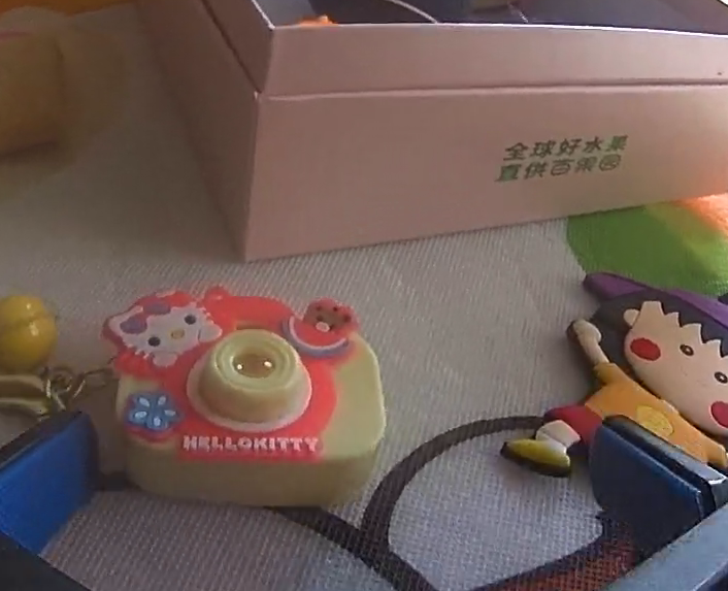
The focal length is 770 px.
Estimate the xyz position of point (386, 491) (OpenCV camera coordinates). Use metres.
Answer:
(0.005, 0.043, 0.163)

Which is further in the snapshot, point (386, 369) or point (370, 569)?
point (386, 369)

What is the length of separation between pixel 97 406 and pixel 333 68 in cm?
9.5

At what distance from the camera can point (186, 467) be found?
0.466ft

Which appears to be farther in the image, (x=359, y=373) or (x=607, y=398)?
(x=607, y=398)

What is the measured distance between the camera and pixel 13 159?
22.5cm

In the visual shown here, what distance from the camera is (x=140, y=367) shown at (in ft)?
0.49

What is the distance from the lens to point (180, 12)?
23.2cm

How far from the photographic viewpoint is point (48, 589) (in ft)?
0.23

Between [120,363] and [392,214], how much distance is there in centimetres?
9.4

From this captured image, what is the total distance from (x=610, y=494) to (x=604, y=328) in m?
0.09

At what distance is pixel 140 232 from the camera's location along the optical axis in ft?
0.69

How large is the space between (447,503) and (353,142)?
0.09 m

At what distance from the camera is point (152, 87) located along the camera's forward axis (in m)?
0.27

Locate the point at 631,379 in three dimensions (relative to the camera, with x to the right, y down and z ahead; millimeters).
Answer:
(70, 23, 194)

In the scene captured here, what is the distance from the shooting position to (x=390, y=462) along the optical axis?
0.17 metres

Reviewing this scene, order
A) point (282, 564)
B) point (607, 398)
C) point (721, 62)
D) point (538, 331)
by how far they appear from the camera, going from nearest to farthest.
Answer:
point (282, 564) < point (607, 398) < point (538, 331) < point (721, 62)

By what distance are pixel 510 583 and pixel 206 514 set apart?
6.4 centimetres

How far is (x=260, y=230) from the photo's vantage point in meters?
0.20

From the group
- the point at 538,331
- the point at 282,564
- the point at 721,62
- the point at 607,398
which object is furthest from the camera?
the point at 721,62

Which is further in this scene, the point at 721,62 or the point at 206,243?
the point at 721,62

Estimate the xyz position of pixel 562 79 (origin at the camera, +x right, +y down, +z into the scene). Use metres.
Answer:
(0.057, -0.060, 0.208)

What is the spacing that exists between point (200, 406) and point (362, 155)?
0.08 meters
